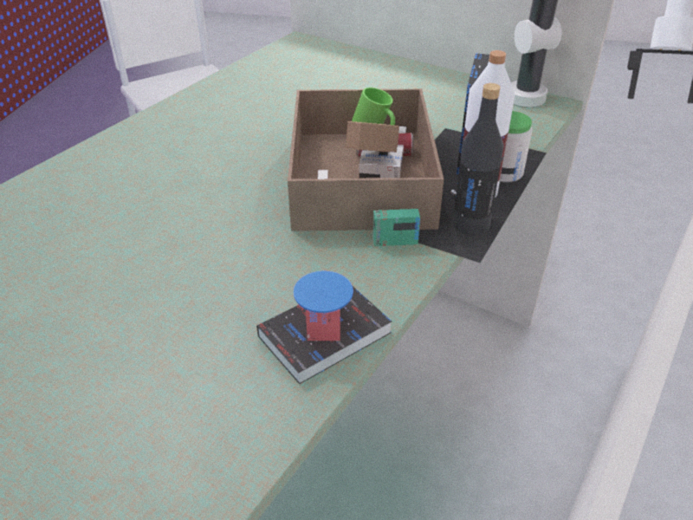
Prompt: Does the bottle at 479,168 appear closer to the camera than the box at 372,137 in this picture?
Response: Yes.

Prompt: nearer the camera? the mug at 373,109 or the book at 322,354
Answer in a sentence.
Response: The closer one is the book.

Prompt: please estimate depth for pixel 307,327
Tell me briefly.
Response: 1.02 m from the camera.

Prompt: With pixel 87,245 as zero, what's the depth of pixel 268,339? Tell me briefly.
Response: Close to -0.23 m.

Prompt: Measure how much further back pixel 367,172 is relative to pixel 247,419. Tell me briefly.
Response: By about 0.49 m.

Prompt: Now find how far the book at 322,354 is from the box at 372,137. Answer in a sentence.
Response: I get 0.56 m.

